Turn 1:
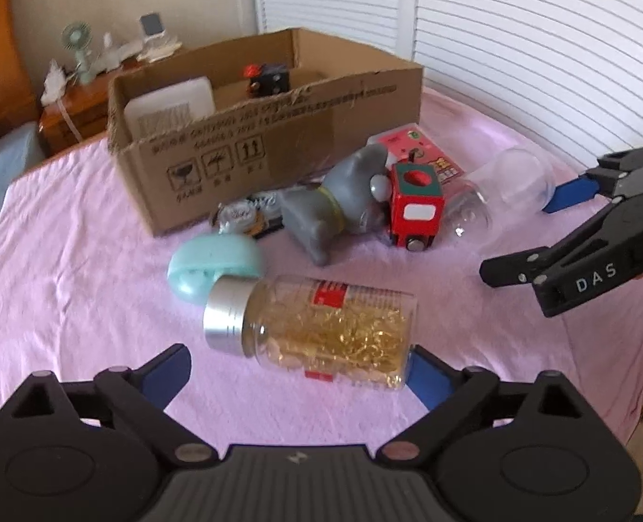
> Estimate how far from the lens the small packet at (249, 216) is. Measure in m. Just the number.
0.228
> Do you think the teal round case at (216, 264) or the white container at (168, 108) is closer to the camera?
teal round case
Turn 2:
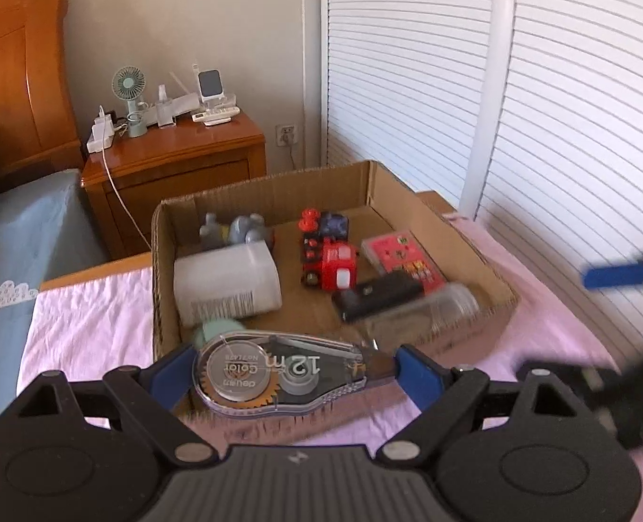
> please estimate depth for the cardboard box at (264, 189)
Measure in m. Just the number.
0.369
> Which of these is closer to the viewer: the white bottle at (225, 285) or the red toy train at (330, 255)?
white bottle
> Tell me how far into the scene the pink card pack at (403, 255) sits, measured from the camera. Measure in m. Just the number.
0.331
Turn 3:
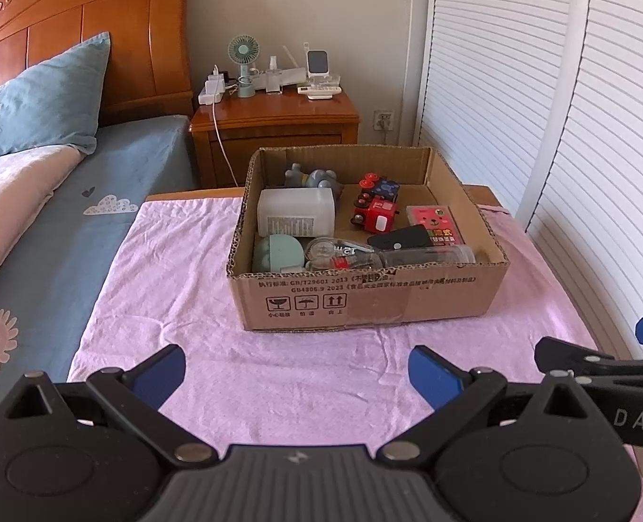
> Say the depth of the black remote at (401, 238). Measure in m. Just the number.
0.379
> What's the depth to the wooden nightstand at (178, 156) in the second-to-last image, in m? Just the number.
0.760
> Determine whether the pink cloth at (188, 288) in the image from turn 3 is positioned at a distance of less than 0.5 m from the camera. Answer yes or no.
Yes
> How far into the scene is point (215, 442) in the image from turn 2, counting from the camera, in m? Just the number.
0.182
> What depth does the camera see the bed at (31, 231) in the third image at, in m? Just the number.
0.557
